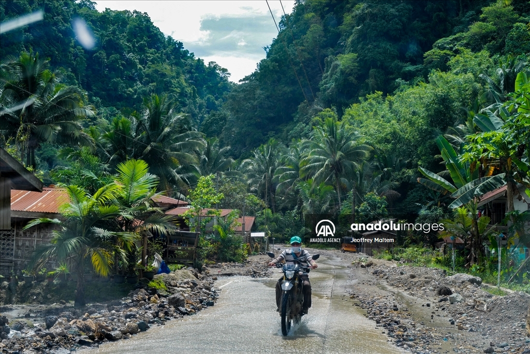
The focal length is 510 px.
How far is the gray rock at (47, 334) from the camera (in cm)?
893.8
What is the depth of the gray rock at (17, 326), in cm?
991.4
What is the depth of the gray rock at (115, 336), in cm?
928.9
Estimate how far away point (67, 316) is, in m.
10.523
